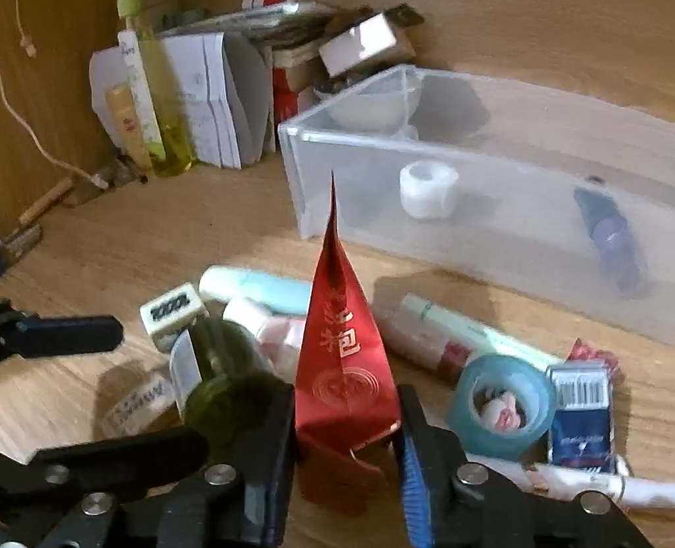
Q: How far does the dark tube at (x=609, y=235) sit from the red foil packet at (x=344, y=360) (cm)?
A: 13.4 cm.
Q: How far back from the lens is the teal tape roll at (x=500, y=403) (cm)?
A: 13.7 cm.
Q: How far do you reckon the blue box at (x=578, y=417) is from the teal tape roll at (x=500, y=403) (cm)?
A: 3.3 cm.
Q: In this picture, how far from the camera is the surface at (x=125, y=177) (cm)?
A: 39.5 cm.
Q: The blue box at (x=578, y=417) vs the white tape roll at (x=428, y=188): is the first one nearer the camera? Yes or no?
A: Yes.
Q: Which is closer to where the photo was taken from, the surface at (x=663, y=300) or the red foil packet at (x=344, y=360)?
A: The red foil packet at (x=344, y=360).
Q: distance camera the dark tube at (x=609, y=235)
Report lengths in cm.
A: 15.2 cm.
